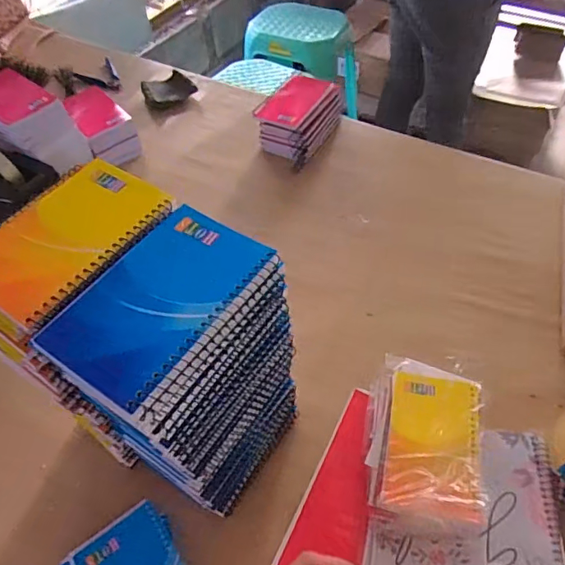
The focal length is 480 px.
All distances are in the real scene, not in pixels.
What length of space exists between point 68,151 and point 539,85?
1641 millimetres

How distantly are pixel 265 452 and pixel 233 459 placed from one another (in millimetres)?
78

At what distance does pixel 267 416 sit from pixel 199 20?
169.5cm

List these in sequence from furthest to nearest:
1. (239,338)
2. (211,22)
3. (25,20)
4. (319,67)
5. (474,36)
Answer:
1. (211,22)
2. (319,67)
3. (474,36)
4. (25,20)
5. (239,338)

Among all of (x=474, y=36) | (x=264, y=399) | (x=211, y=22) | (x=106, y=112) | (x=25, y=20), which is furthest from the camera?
(x=211, y=22)

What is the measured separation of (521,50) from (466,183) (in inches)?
47.42

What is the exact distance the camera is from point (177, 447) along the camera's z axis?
1.003 ft

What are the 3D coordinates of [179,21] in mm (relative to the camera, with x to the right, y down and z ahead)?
(-357, -904, 1655)

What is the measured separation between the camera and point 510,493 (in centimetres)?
43.9

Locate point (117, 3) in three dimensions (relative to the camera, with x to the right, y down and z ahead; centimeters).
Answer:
(-48.0, -81.2, 139.0)

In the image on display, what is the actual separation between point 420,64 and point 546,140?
576mm

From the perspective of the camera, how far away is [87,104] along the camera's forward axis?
78.2 centimetres

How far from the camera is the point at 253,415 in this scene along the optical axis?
40.1 cm

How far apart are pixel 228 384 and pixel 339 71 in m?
1.807

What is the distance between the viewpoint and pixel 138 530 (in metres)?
0.448

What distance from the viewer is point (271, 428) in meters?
0.458

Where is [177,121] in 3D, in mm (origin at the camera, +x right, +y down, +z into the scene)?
(-191, -293, 870)

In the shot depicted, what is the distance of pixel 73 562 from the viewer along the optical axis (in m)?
0.434

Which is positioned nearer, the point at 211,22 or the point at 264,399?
the point at 264,399

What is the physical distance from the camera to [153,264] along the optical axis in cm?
30.7

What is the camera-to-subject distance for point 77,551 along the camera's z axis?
0.440 m

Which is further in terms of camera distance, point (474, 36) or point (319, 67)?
point (319, 67)

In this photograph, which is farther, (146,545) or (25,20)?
(25,20)
